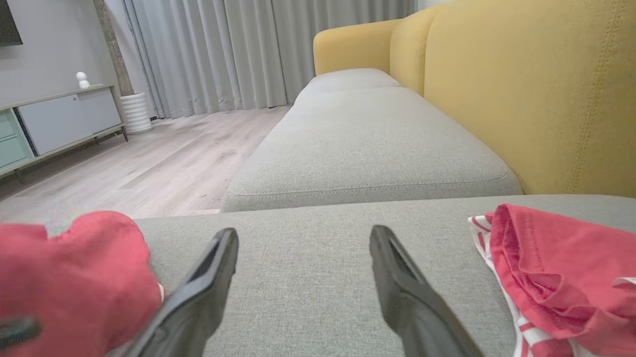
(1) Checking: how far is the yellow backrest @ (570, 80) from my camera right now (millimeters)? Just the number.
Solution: 499
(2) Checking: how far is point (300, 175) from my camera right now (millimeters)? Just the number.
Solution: 616
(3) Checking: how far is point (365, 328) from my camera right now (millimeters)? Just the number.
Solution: 218
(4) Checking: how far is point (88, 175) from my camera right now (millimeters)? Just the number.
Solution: 2021
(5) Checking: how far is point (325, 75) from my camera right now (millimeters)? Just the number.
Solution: 2529
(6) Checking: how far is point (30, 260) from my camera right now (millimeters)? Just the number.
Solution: 152
